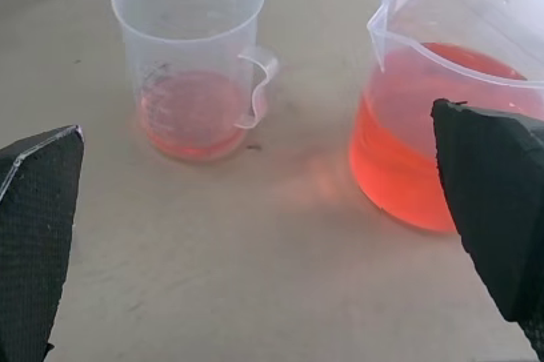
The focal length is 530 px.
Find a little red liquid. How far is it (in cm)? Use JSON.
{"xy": [191, 109], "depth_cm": 25.9}
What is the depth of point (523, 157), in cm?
7.1
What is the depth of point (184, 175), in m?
0.28
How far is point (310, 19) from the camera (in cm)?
36.4
